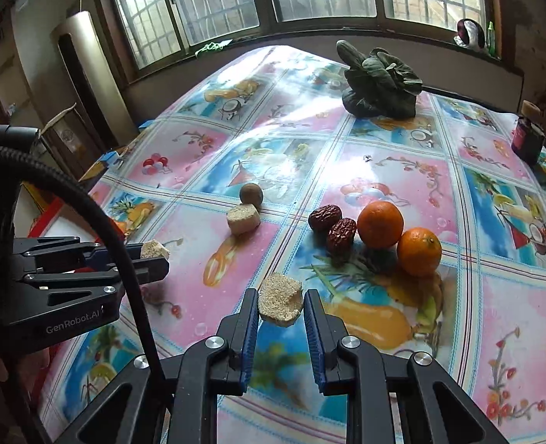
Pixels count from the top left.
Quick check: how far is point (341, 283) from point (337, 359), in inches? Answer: It comes to 3.6in.
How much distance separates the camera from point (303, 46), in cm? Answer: Close to 97.7cm.
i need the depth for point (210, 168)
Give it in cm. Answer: It's 29.5cm away.
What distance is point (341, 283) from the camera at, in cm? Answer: It's about 15.5cm away.
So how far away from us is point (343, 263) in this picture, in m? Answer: Somewhere near 0.166m.
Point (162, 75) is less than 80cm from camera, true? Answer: No
